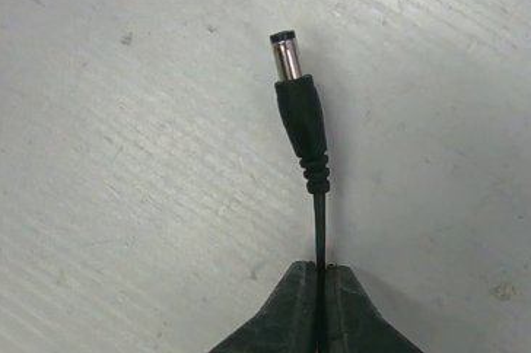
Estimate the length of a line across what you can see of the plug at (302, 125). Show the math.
Actual size ≈ 3.6 cm
Edges: (287, 31), (314, 195)
Size in the image = √((314 - 287)² + (195 - 31)²) = 166 px
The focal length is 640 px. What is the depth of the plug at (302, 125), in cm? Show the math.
Distance = focal length × actual size / size in the image = 640 × 3.6 / 166 = 13.9 cm
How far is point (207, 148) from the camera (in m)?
0.149
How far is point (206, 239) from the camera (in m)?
0.153
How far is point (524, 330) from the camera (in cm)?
14.9
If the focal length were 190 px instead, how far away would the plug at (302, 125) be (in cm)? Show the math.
Distance = focal length × actual size / size in the image = 190 × 3.6 / 166 = 4.1 cm
